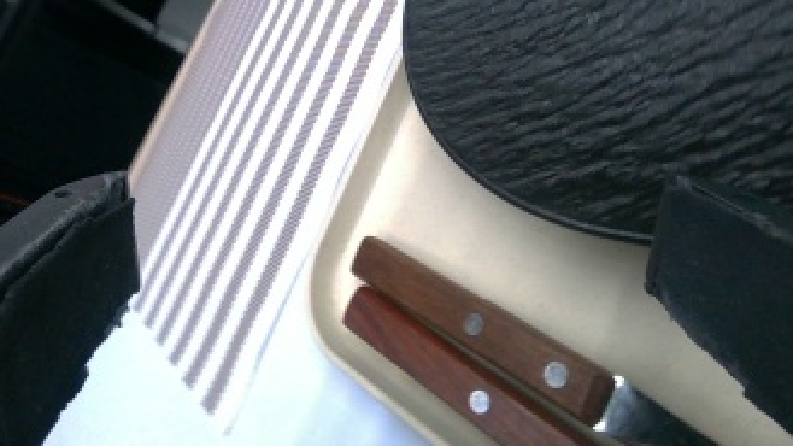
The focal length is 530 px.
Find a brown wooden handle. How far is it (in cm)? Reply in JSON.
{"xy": [504, 415], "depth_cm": 13.6}
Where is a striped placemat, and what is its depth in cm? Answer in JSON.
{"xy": [247, 155], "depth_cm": 30.7}
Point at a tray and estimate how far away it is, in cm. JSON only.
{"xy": [526, 261], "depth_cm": 15.9}
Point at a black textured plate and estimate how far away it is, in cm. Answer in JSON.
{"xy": [630, 6], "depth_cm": 15.5}
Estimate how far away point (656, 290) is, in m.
0.089
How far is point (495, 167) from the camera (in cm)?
15.2
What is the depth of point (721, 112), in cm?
12.4
